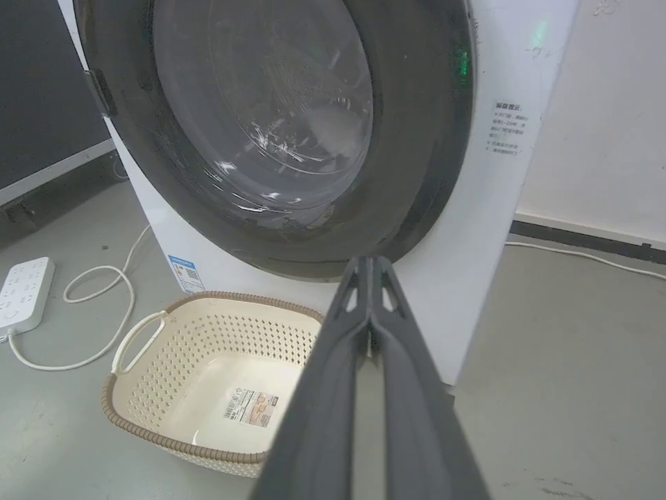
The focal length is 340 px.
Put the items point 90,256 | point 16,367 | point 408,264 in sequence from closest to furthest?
1. point 408,264
2. point 16,367
3. point 90,256

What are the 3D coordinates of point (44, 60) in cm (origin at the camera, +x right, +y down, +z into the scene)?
(-79.2, -52.1, 94.3)

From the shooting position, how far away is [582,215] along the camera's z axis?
80.6 cm

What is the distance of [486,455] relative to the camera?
0.509m

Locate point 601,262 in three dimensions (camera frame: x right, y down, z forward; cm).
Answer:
(68.8, 3.2, 81.1)

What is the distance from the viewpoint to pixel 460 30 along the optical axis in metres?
0.236

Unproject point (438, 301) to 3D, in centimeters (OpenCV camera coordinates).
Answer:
(14.5, 7.2, 46.3)

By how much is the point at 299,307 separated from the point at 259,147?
258mm

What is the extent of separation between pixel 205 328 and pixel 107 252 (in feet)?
1.801

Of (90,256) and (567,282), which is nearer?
(567,282)

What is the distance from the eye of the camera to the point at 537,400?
56.8 cm

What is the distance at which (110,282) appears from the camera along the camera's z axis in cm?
88.4

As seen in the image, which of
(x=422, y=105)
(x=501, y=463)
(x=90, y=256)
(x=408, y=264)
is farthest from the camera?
(x=90, y=256)

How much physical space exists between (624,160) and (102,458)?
1.164 meters

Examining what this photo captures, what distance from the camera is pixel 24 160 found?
3.184 feet

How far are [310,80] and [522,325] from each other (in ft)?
2.076

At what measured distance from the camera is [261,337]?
0.635 meters

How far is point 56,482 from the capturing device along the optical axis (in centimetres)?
53.1

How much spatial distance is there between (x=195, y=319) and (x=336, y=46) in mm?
497

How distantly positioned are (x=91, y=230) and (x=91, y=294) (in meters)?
0.324

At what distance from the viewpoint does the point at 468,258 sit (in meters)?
0.398

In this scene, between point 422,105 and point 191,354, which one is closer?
point 422,105

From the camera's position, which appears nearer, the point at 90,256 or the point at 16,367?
the point at 16,367
